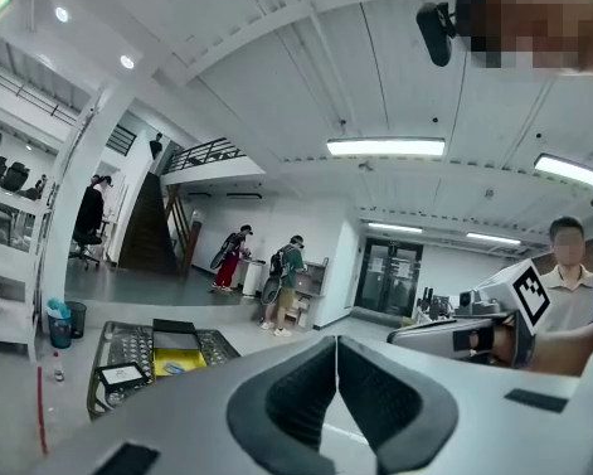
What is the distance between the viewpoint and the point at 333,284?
148.39 inches

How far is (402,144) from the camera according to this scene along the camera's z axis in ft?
4.866

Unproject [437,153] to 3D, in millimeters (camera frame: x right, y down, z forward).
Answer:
(1273, -817, 1384)

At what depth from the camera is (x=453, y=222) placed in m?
3.247

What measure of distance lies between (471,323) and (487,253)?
626.9cm

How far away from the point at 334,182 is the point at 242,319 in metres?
2.954

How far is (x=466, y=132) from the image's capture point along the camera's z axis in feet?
4.415

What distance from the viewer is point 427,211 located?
331.1 cm

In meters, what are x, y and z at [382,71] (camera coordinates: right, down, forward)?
(0.645, -1.426, 1.205)

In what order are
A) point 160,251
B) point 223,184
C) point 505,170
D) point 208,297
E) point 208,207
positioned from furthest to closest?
point 208,207 → point 223,184 → point 160,251 → point 208,297 → point 505,170

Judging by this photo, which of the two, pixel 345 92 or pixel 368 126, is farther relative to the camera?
pixel 368 126

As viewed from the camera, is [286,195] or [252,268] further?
[286,195]

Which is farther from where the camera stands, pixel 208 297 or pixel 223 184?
pixel 223 184

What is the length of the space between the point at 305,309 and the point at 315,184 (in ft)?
7.945

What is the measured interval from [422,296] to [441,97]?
16.010 feet

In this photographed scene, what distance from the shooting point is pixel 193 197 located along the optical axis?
249.72 inches

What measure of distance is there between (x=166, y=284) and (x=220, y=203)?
10.547 feet

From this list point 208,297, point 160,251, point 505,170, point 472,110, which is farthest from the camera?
point 160,251

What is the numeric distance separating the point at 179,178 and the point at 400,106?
229.29 inches

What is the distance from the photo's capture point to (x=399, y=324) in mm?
4447

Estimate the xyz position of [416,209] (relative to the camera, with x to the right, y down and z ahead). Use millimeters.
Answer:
(2463, -608, 3441)

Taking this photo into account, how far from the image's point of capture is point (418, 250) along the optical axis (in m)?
4.869

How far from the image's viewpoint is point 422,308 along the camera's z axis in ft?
10.815
